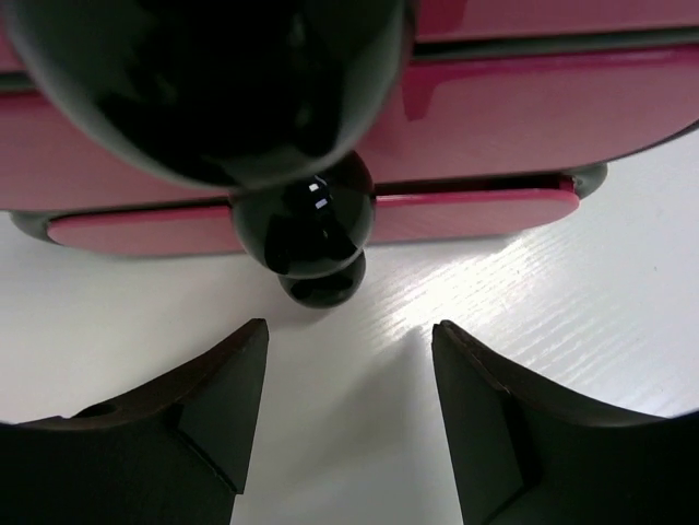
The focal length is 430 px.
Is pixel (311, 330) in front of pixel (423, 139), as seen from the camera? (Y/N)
N
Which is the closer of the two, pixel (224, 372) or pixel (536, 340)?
Pixel (224, 372)
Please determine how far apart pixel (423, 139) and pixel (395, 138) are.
0.6 centimeters
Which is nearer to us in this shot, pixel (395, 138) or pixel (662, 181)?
Pixel (395, 138)
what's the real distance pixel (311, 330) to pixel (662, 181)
17.0 centimeters
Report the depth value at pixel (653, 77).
7.7 centimeters
